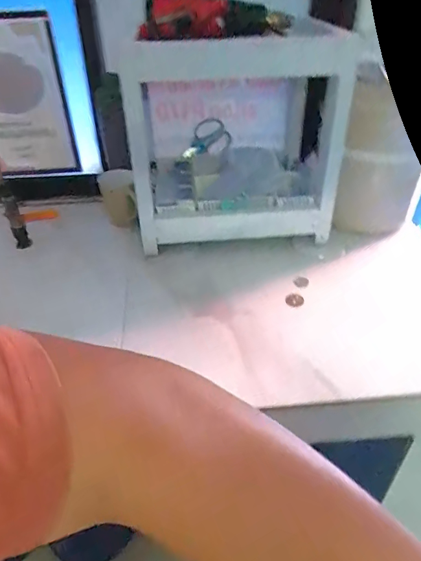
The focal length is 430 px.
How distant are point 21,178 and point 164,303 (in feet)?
1.446

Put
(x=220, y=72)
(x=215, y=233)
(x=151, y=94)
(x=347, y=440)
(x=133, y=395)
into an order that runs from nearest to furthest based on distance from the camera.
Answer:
(x=133, y=395)
(x=347, y=440)
(x=220, y=72)
(x=215, y=233)
(x=151, y=94)

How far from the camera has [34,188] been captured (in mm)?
950

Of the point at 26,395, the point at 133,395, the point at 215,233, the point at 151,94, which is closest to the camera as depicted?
the point at 26,395

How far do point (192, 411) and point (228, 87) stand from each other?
0.870m

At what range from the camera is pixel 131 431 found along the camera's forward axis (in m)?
0.224

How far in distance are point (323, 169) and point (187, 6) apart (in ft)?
1.166

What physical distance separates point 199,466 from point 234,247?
1.978 ft

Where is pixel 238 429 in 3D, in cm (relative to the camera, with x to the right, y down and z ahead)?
(1.5, 8.1, 23.3)

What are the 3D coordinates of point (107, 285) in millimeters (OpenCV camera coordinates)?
(-194, 9, 804)

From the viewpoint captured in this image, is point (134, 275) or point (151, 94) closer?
point (134, 275)

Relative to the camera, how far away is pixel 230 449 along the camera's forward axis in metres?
0.231

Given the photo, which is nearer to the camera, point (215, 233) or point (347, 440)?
point (347, 440)

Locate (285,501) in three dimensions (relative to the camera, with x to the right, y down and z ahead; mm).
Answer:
(40, 118, 228)

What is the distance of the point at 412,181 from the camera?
802 mm

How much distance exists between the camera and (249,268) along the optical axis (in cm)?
82.5

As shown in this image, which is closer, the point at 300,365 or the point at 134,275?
the point at 300,365

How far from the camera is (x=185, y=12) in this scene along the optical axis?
2.319 feet

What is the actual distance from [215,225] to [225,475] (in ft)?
1.940

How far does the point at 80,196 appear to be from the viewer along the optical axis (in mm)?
967

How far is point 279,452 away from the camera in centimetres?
23.3

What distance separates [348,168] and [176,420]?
2.048 ft

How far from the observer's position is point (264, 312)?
0.676 m
